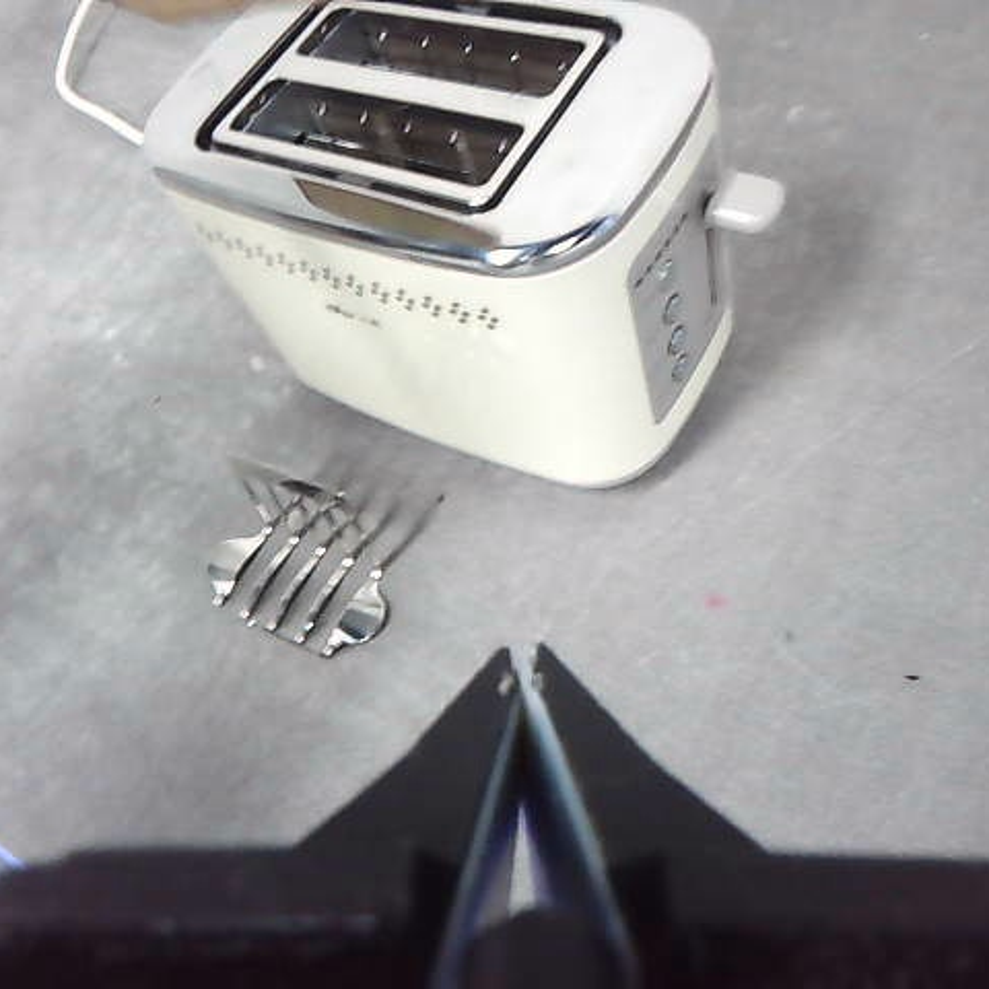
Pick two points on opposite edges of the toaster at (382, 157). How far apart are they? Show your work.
Real size: about 27.8 cm
Edge pixels: (183, 77), (731, 299)
Size in the image = sqrt((731 - 183)^2 + (299 - 77)^2) = 591 px
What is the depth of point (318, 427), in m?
0.55
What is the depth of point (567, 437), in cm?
42.8
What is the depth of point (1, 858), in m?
0.46
